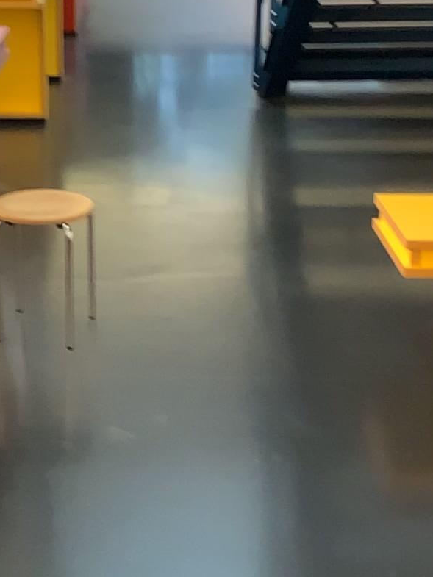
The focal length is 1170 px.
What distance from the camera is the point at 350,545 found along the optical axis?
2895mm

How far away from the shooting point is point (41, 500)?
3017 millimetres

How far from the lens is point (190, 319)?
13.6 ft

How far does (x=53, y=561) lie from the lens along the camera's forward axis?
277 cm

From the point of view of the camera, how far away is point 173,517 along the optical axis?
2.97 metres

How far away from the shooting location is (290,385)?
369 centimetres

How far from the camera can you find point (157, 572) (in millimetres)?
2750
